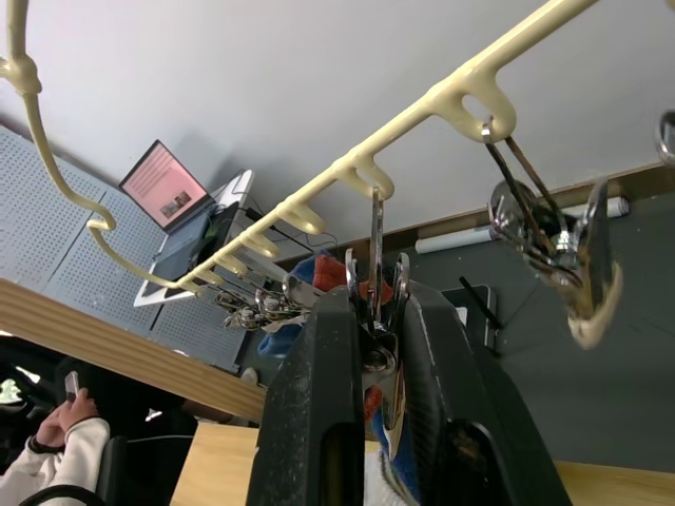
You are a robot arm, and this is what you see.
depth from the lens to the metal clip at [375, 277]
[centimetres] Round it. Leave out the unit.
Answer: 10
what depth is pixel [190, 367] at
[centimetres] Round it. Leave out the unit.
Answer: 52
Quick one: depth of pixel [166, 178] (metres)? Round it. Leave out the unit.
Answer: 1.24
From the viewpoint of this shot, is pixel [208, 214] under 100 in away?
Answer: Yes
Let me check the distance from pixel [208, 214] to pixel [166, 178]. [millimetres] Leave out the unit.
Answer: 183
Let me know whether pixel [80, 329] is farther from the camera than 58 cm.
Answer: No
